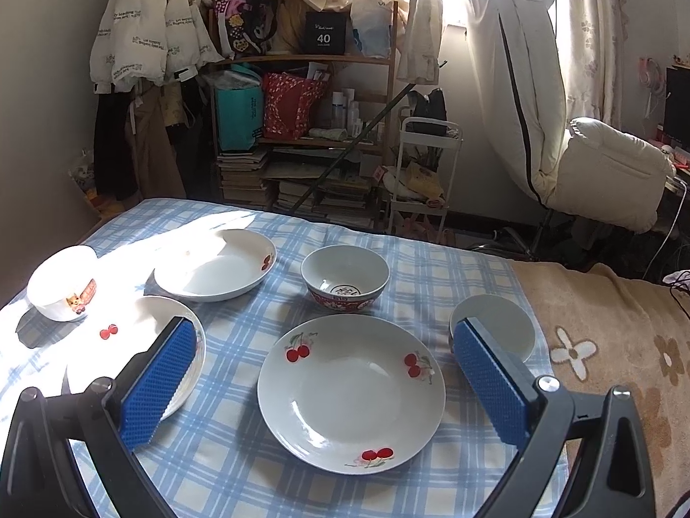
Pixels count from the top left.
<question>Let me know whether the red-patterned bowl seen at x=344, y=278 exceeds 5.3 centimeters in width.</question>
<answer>yep</answer>
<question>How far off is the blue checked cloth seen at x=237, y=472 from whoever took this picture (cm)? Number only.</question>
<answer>20.6</answer>
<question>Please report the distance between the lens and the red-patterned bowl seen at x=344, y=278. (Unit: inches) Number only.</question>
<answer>17.0</answer>
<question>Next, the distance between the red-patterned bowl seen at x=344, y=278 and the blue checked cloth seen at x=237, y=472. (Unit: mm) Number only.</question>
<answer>293</answer>
